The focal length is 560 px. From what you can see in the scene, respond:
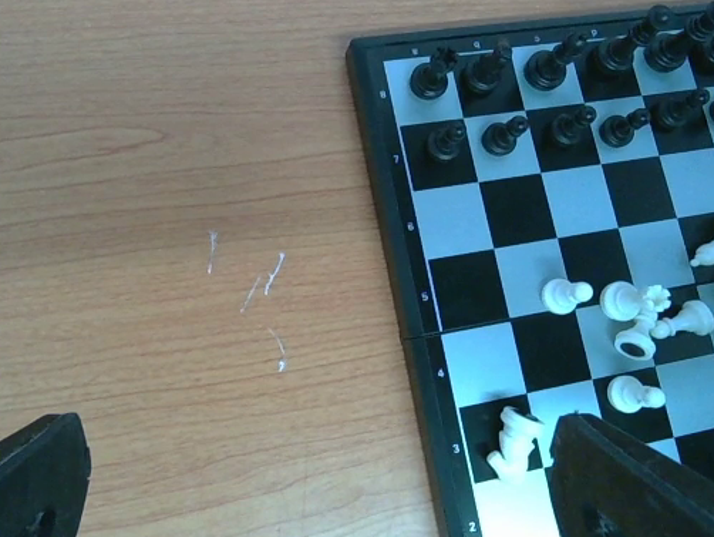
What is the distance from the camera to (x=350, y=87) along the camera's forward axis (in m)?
0.27

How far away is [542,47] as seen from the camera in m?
0.28

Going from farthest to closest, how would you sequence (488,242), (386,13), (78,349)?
(386,13), (488,242), (78,349)

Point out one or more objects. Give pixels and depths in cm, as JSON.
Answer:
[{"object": "bench", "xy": [121, 188], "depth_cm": 24.5}]

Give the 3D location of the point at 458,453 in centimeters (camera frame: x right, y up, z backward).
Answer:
(4.2, -7.8, -24.1)

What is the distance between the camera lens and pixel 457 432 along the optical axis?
242 millimetres

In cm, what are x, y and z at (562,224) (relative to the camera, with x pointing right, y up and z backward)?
(9.5, 2.1, -26.5)

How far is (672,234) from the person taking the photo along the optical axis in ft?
0.90

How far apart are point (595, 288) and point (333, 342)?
0.401 feet

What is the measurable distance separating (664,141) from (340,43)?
167 millimetres

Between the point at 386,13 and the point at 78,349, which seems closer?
the point at 78,349

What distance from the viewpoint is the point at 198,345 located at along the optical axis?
24.2 cm

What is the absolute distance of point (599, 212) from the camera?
26.9cm

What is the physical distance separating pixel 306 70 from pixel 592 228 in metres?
0.16

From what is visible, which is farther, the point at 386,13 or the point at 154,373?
the point at 386,13

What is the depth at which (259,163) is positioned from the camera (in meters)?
0.26

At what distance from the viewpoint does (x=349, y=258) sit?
0.854 feet

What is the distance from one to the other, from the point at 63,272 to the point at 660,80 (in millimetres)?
302
